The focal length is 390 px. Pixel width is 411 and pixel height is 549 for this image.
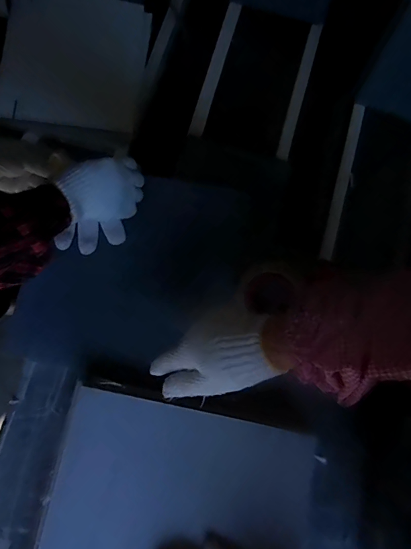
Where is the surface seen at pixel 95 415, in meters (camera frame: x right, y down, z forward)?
(-0.140, 0.179, 0.499)

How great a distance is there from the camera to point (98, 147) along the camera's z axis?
113.1 cm

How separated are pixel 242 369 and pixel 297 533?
0.279 metres

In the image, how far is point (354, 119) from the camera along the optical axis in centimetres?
120.0

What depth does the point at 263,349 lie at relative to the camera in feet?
1.146

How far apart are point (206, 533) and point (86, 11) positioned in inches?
52.92

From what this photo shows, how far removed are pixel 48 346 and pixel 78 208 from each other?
197mm

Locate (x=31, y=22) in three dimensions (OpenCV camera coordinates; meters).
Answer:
(-0.508, -0.736, 1.119)

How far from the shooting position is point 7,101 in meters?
1.085

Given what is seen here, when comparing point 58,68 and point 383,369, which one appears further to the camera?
point 58,68

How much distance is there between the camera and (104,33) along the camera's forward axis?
1.158m

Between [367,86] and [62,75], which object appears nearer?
[62,75]

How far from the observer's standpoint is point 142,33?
3.876ft

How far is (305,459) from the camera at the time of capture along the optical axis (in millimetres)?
497

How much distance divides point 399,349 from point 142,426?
0.336 metres

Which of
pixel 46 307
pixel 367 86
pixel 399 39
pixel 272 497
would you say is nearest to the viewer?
pixel 272 497

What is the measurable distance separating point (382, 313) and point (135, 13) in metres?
1.256

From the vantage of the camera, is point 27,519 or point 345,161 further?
point 345,161

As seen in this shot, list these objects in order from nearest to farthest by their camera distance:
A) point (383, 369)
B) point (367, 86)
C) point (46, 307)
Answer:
point (383, 369), point (46, 307), point (367, 86)

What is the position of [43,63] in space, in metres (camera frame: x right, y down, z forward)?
(-0.469, -0.611, 1.112)

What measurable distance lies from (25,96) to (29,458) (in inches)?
39.03

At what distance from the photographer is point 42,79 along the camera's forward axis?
3.640ft

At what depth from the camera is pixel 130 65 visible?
1.165 m
